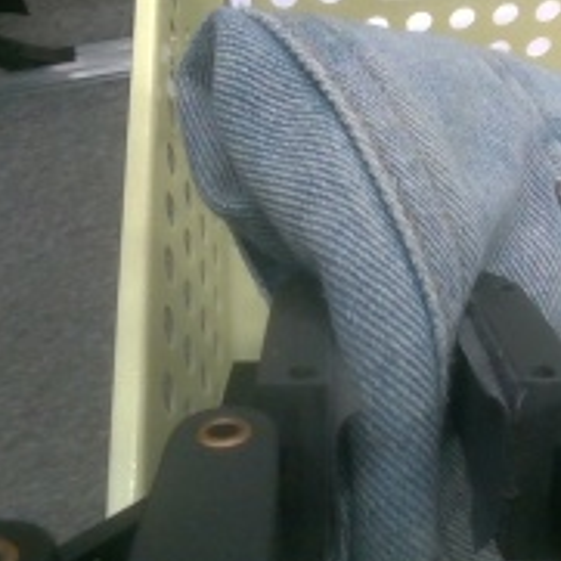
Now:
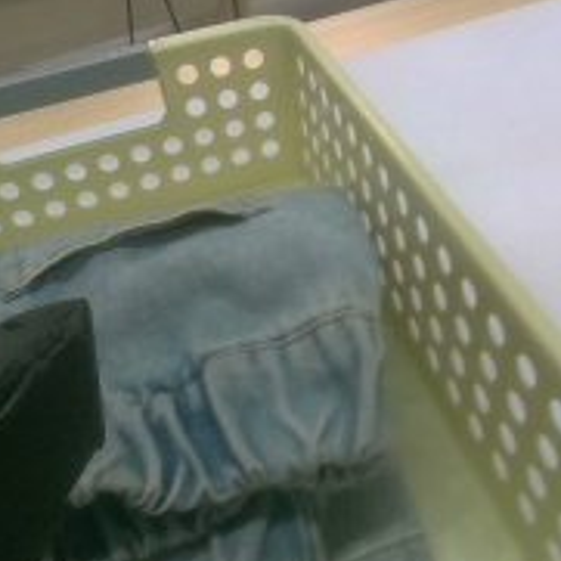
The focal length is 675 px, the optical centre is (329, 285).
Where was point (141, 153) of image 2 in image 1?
[548, 9]
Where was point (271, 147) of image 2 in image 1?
out of view
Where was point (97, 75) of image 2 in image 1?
out of view
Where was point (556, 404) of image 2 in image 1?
out of view
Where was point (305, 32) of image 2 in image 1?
out of view
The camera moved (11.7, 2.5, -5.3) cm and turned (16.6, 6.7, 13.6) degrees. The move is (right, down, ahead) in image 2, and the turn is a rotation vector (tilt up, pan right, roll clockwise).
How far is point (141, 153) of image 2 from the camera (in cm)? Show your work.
In image 1: (548, 9)
Lens distortion: small
Without the rotation = (548, 9) rotated by (-16.6, -6.7, -13.6) degrees = (409, 191)
Shift in x = 409 - 141 = 268 px
Pixels from centre = 409 - 329 = 80 px
Depth = (focal length · move right - pixels from centre · move ahead) / shift = (675 · 11.7 - 80 · (-5.3)) / 268 = (7897.5 - (-424)) / 268 = 8321.5 / 268 = 31.1 cm
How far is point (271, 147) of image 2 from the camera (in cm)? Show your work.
In image 1: out of view, so can't triangulate
Depth by eye ≈ 33.1 cm
